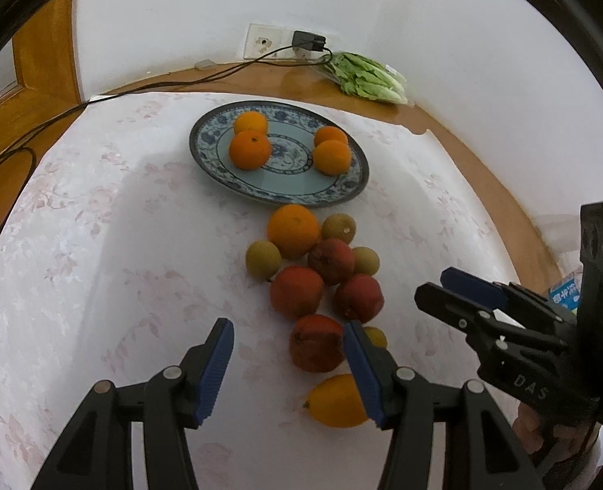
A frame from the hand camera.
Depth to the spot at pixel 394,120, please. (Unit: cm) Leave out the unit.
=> 42
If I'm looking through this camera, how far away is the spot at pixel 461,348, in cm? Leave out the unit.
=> 18
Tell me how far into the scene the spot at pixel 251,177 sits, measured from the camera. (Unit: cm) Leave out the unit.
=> 20
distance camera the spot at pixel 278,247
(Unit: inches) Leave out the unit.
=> 6
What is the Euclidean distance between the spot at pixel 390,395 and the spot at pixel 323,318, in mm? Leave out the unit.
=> 67
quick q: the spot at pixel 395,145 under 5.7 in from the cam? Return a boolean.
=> false
